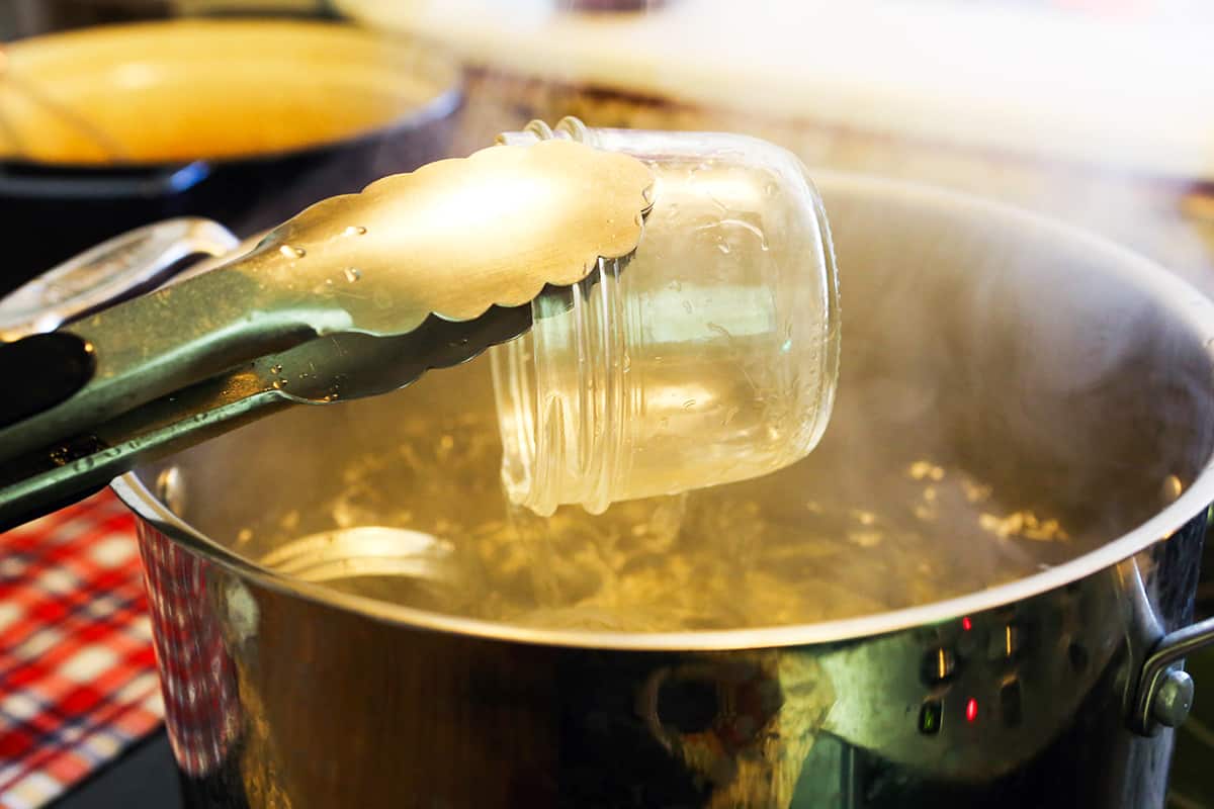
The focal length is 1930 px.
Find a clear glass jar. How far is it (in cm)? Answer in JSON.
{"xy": [676, 334], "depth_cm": 43.9}
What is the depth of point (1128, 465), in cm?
50.8
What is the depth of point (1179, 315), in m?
0.464
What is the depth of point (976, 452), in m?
0.566
